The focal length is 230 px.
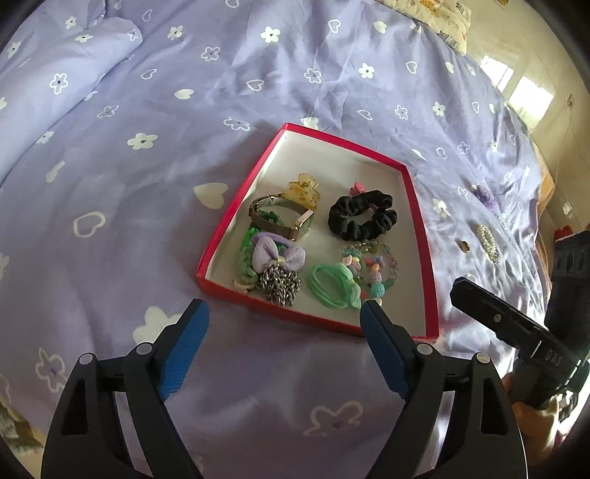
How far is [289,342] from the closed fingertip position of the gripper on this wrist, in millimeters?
42

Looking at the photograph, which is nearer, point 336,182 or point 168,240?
point 168,240

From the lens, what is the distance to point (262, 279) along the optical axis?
0.177 meters

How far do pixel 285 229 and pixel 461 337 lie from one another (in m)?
0.227

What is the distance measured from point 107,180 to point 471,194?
689 millimetres

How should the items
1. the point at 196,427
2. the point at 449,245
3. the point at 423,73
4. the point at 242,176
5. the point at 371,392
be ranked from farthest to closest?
the point at 423,73 → the point at 449,245 → the point at 242,176 → the point at 371,392 → the point at 196,427

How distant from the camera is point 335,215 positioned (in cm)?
23.3

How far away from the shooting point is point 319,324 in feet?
0.518

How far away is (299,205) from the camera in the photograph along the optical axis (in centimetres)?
24.3

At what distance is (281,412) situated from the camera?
0.116 metres

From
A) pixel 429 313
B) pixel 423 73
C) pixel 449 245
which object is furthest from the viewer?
pixel 423 73

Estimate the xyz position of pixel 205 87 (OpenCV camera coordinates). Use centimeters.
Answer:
(-15.2, -29.8, 34.5)

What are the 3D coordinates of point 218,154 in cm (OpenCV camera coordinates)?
(-8.3, -11.0, 26.3)

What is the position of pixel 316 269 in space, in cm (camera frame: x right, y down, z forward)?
(2.9, 2.4, 19.8)

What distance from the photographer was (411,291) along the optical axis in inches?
8.14

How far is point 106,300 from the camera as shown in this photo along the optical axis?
0.131 m

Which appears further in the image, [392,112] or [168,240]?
[392,112]

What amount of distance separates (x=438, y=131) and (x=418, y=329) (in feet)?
1.918

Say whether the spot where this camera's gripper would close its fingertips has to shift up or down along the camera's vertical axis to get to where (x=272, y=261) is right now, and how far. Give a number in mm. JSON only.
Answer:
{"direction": "up", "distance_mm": 20}

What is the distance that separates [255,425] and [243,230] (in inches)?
6.57

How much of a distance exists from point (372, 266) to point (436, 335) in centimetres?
9.4

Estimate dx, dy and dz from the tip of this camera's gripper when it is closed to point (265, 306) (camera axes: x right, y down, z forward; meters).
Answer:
(-0.013, 0.011, 0.027)

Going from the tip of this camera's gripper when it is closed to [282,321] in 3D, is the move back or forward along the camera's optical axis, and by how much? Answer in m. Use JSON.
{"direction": "forward", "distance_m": 0.035}

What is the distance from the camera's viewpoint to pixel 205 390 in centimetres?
11.6

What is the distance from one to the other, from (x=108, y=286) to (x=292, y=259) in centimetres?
15.7

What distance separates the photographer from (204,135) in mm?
276
